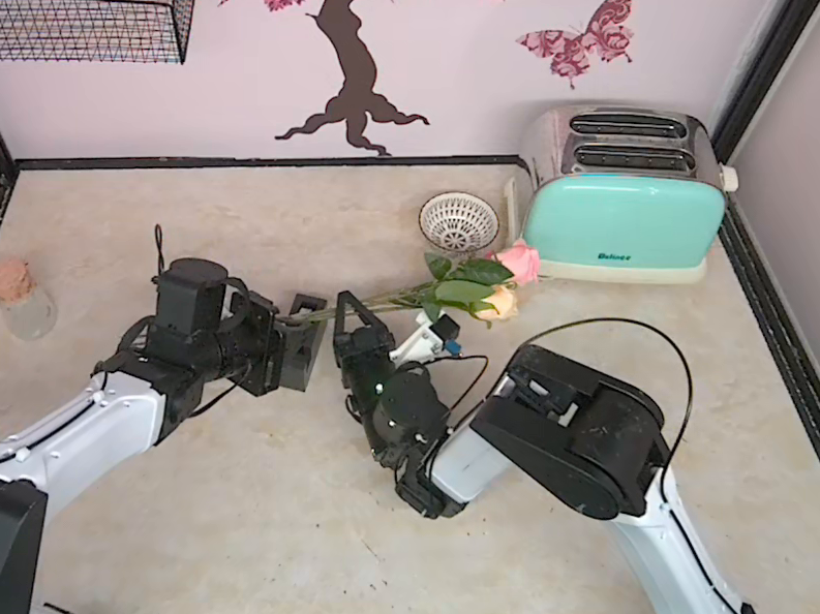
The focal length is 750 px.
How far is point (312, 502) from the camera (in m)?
0.884
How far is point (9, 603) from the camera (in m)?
0.452
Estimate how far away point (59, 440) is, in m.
0.524
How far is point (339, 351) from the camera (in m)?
0.828
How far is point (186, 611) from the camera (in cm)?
81.3
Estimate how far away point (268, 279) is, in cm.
109.0
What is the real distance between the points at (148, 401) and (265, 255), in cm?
51.5
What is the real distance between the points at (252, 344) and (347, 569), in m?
0.286
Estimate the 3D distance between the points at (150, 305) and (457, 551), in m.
0.454
